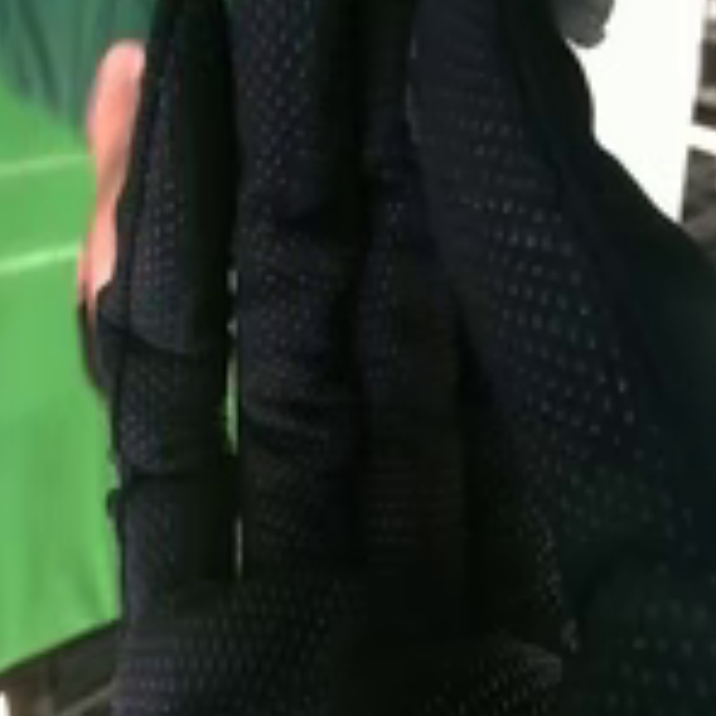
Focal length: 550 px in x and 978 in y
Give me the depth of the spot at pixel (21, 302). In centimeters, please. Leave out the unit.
109.2
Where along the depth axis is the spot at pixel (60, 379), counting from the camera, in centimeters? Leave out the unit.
116.5
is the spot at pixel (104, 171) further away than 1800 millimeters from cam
No.
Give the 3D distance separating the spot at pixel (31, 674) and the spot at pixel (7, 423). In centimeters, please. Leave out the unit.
145.1
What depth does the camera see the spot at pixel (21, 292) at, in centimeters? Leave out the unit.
108.9
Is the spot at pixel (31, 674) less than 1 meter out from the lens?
No.
